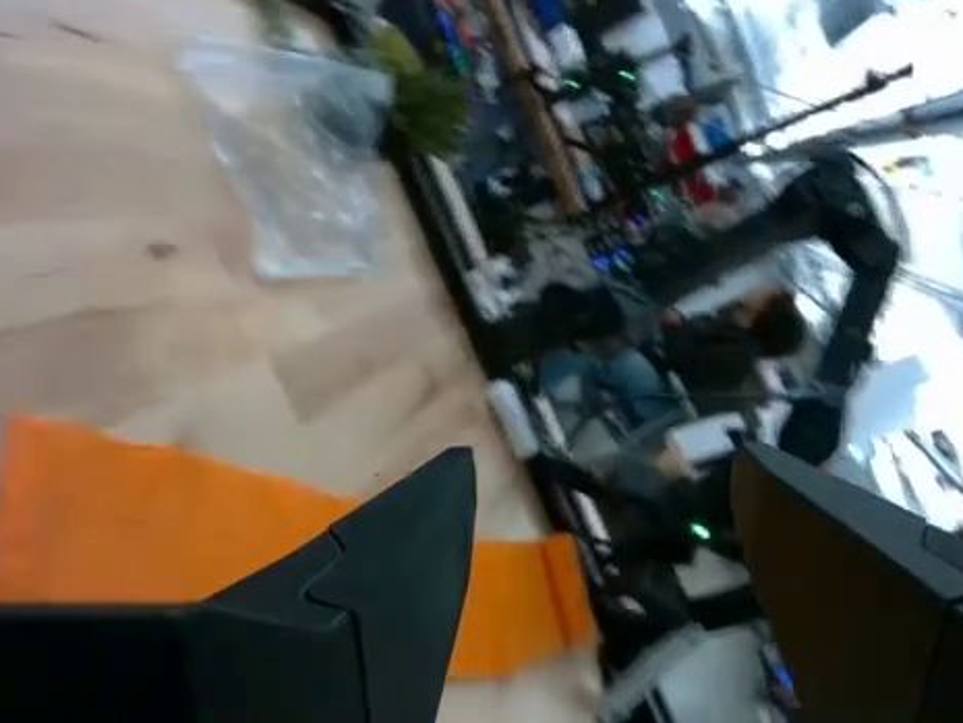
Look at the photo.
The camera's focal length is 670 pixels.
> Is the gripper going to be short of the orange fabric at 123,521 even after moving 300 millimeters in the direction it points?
No.
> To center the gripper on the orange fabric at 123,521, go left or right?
Left.
